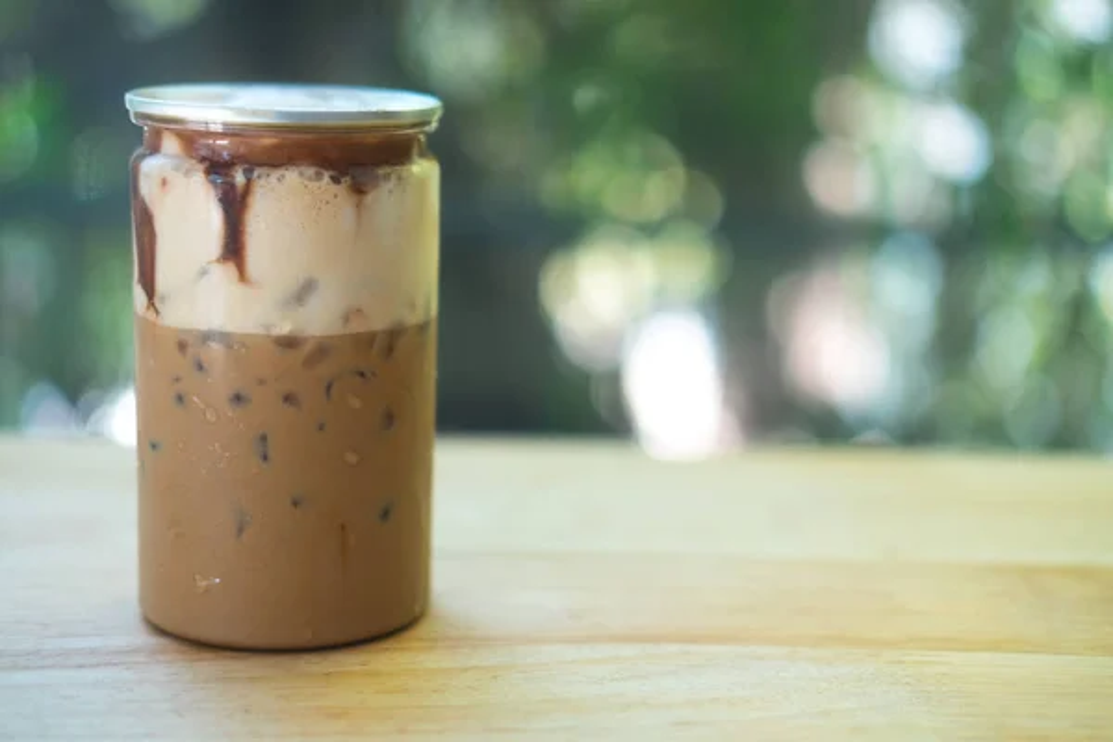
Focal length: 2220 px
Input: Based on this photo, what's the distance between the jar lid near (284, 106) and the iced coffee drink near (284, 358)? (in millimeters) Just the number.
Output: 54
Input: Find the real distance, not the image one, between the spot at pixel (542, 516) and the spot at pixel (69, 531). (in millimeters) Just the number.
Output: 125
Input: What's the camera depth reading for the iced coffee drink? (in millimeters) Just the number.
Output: 478
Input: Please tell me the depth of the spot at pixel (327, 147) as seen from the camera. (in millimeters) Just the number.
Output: 473
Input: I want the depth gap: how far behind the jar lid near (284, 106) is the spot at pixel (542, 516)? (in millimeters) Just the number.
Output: 126
